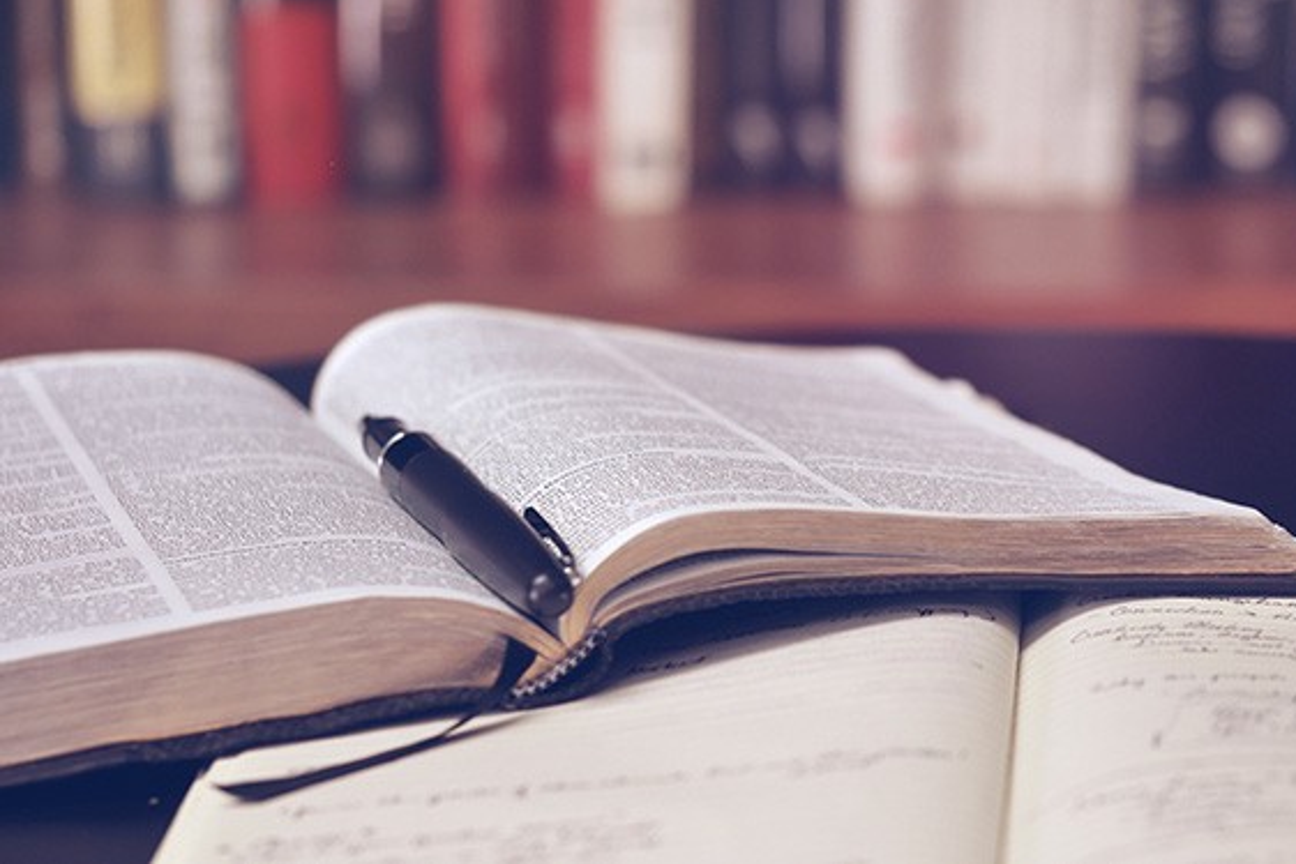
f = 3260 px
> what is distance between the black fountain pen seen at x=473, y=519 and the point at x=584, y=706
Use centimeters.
6 centimetres.
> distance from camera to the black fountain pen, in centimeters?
71 centimetres.
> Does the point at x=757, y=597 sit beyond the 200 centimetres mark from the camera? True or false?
False.
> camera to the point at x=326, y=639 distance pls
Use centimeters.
67 centimetres.
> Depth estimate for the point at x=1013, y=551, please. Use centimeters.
72 centimetres.
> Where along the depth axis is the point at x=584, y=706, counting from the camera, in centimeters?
67 centimetres.
